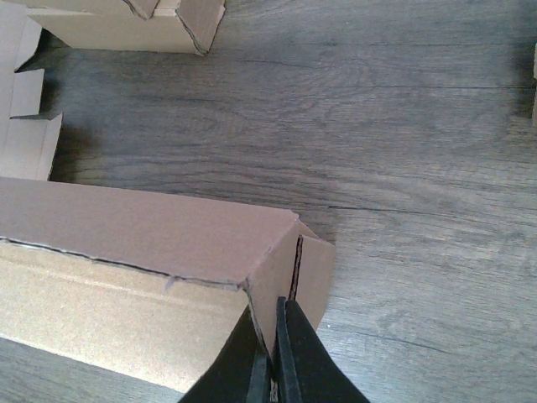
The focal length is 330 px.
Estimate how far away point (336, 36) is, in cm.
31.1
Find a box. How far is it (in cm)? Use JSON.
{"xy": [181, 27], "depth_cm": 30.1}
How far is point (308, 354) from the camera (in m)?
0.063
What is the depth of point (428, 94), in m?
0.282
